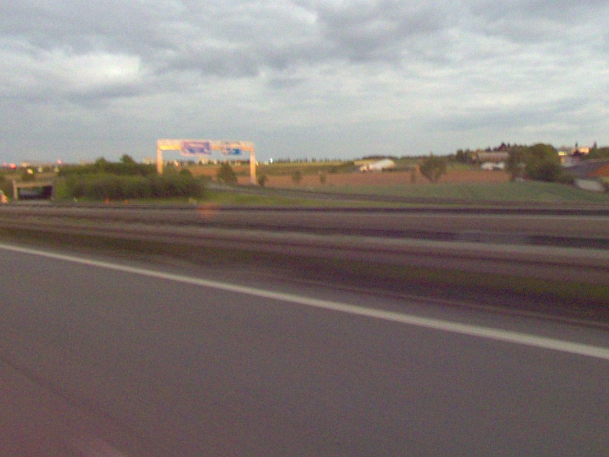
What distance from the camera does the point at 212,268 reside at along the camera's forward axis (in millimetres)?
14021

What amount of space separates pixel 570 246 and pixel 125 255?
11218 millimetres

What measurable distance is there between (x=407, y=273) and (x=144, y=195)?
77.5 meters

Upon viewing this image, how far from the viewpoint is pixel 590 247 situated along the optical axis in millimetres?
8825

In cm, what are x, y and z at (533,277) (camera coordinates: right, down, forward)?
(277, 59, 651)

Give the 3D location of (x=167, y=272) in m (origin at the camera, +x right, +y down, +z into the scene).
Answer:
(-2.81, 0.88, 12.34)

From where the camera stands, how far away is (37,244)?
20.0m

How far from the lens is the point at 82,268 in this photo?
1357 cm

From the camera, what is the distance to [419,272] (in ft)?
30.9

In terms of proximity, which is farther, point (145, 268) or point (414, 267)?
point (145, 268)

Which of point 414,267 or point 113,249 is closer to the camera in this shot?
point 414,267

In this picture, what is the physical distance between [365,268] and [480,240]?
2.38 meters

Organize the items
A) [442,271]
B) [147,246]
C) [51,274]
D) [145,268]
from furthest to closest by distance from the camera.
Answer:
1. [147,246]
2. [145,268]
3. [51,274]
4. [442,271]

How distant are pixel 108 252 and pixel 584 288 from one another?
12.9 meters

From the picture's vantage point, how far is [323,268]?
34.3ft

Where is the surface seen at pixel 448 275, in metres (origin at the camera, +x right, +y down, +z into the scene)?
(2.35, 0.75, 8.93)

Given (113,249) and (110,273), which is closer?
(110,273)

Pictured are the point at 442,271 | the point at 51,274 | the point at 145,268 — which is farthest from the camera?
the point at 145,268

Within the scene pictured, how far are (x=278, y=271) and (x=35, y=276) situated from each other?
192 inches

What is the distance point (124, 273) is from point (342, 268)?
5.01m

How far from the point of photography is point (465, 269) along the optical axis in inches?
284

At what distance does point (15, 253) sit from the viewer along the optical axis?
18.6m

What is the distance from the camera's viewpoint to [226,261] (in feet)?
47.8
